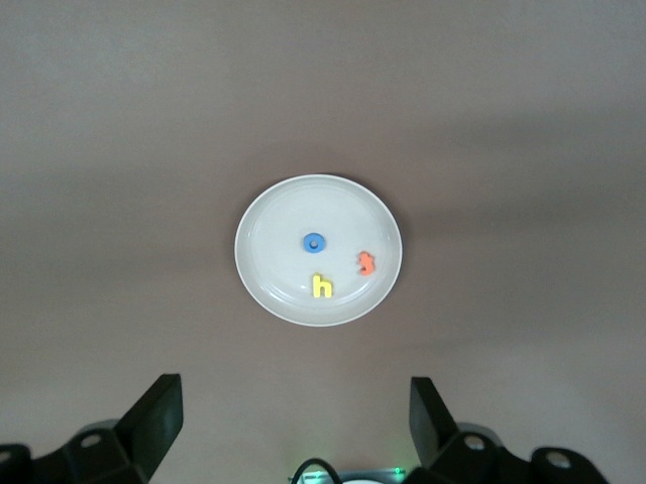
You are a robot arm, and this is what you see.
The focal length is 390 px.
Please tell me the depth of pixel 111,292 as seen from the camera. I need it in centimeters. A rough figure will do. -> 52
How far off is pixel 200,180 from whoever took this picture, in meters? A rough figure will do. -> 0.45
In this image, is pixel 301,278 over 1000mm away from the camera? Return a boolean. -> False
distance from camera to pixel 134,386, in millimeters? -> 585
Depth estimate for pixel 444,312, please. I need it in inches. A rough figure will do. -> 20
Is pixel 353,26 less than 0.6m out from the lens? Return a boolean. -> True
